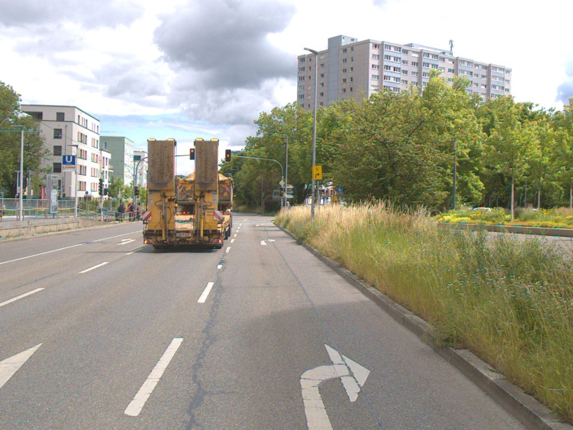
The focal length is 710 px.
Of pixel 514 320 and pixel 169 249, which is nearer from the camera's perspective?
pixel 514 320

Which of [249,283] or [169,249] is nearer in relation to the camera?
[249,283]

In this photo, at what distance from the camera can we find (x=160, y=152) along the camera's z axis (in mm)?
22391

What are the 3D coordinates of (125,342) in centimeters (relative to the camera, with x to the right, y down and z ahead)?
(-176, 134, 786)

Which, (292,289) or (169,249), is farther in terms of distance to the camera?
(169,249)

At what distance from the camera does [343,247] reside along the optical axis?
53.2 feet

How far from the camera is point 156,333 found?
854cm

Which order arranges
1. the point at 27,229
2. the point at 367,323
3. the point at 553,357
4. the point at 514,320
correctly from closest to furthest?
the point at 553,357
the point at 514,320
the point at 367,323
the point at 27,229

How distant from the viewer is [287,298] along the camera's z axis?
468 inches

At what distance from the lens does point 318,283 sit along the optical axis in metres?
13.9

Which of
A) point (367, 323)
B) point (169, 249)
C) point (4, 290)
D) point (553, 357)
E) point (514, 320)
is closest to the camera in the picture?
point (553, 357)

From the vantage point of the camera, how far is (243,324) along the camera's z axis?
9.14 meters

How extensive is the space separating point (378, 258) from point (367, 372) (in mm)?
6025

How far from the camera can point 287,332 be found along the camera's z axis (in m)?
8.66

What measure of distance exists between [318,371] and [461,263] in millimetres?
4038

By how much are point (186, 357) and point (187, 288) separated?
601 centimetres

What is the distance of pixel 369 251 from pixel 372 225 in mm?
3203

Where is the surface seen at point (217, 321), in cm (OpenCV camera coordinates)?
(-91, 135, 950)

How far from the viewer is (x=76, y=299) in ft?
38.4

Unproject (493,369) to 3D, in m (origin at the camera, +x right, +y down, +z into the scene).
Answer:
(1.79, 1.27, 6.16)

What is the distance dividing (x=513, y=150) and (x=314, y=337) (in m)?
33.7

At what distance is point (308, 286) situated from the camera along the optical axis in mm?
13672

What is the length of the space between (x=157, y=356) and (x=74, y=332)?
1.84m
